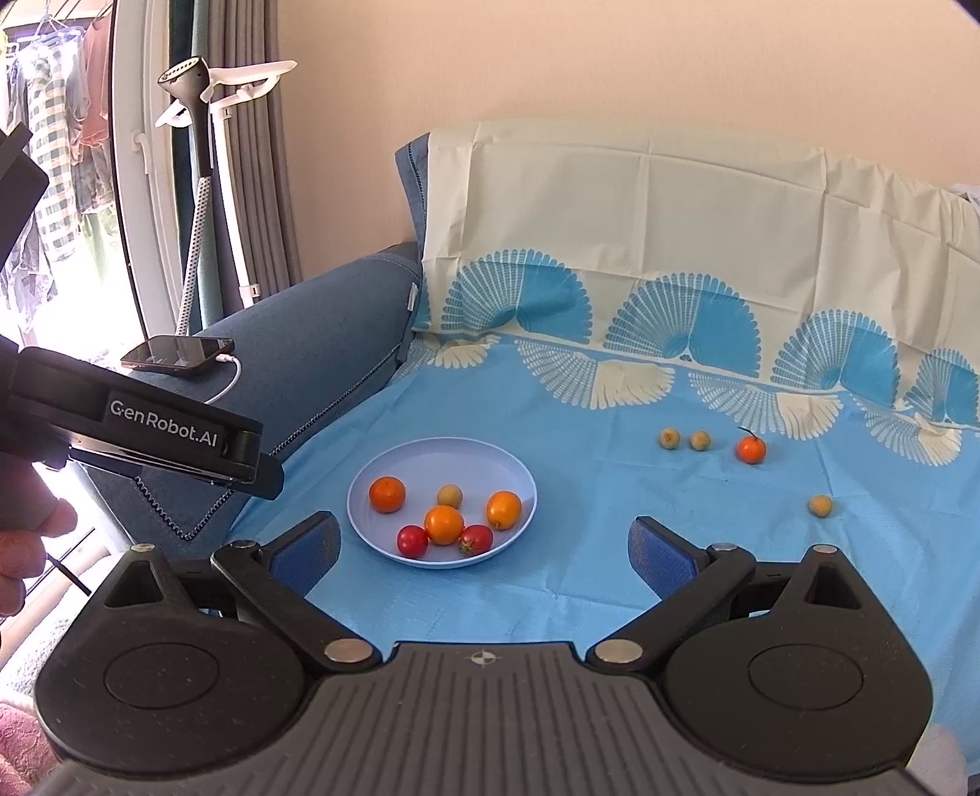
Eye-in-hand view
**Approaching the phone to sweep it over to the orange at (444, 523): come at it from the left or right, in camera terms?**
left

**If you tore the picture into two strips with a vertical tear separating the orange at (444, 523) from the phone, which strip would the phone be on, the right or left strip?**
left

